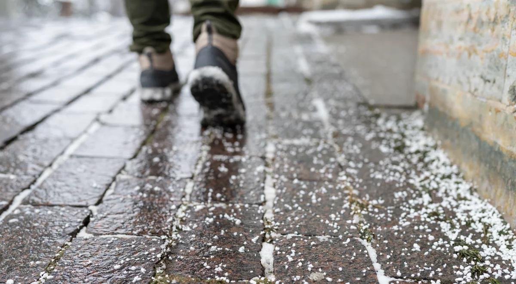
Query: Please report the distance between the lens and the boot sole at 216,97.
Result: 1.64 meters
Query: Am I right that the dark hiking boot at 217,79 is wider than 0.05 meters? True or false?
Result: true
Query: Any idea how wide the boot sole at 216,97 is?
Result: 0.09 meters
